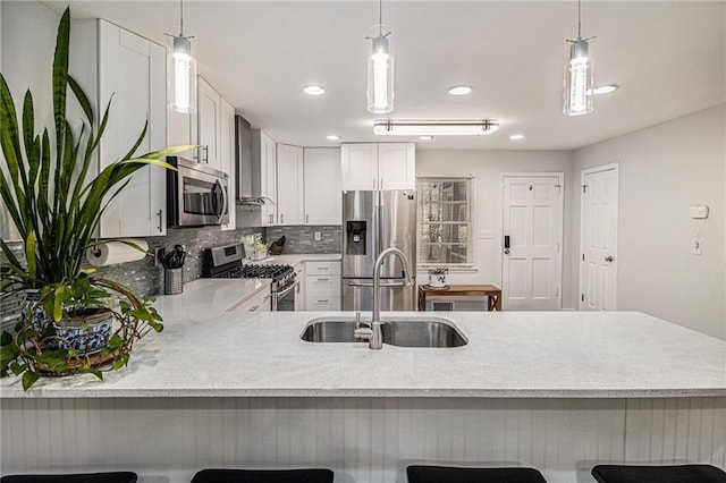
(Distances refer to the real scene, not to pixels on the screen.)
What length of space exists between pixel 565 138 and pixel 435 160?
63.8 inches

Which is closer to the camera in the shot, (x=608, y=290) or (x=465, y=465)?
(x=465, y=465)

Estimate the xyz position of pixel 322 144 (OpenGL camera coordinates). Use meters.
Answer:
(-0.50, 1.20, -5.49)

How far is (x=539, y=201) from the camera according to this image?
6.07 metres

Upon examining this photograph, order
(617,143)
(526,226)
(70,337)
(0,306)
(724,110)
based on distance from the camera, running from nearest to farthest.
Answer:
(70,337) → (0,306) → (724,110) → (617,143) → (526,226)

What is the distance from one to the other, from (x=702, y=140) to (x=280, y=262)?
4165mm

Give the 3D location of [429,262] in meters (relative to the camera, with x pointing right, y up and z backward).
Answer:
(0.91, -0.29, -6.04)

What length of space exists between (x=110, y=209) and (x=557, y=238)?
18.3 ft

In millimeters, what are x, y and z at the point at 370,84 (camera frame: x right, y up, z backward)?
(26, 547, -1542)

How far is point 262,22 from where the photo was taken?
2090 mm

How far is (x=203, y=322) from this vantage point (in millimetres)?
2020

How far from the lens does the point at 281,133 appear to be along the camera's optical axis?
4754 millimetres

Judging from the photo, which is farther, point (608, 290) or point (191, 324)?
point (608, 290)

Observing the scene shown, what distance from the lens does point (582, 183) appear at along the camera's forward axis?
19.0 feet

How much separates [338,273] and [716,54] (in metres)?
3.93

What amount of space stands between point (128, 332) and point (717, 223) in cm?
428

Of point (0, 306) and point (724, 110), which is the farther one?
point (724, 110)

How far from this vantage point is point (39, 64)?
191cm

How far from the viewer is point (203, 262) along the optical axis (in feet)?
12.4

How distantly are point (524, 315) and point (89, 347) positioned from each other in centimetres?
180

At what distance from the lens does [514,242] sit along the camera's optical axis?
6062 mm

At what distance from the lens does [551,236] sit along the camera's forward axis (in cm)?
610

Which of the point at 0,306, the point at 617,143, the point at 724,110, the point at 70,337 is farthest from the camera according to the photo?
the point at 617,143
